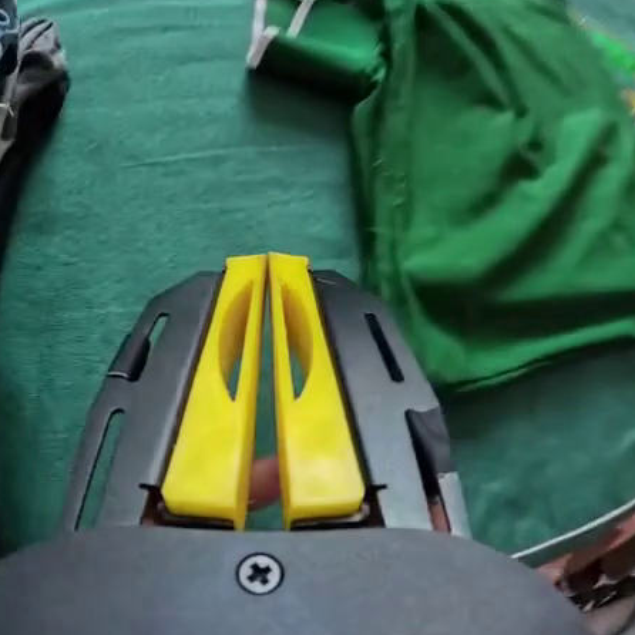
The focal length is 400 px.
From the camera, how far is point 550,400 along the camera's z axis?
0.25m

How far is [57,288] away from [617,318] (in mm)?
397

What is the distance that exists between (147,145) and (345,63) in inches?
6.08

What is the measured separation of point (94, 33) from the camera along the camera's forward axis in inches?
10.05

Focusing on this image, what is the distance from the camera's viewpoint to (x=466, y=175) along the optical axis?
0.26m

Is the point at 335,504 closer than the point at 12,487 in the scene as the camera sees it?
Yes

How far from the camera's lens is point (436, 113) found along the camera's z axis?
10.38 inches

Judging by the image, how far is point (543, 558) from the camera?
0.23m

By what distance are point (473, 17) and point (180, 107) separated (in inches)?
10.88

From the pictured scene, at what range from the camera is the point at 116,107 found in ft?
0.80

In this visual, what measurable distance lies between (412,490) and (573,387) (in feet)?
0.83

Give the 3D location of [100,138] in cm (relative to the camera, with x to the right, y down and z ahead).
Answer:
(-15.2, -12.4, 23.6)

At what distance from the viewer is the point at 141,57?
257mm

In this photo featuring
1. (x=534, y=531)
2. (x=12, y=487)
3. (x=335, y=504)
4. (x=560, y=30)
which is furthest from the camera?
(x=560, y=30)

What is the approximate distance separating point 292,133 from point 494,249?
0.16 m

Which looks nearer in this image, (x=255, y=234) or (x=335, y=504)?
(x=335, y=504)

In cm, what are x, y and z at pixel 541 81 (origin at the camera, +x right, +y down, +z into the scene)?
(21.3, -20.6, 29.6)

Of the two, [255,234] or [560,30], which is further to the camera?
[560,30]

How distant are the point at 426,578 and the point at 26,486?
227 millimetres

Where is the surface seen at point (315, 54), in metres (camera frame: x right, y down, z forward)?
(0.002, -0.188, 0.249)

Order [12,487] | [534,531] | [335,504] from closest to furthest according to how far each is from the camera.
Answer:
1. [335,504]
2. [12,487]
3. [534,531]

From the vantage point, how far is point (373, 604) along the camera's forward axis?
4.8 cm

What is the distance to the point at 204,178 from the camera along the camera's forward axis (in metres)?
0.24
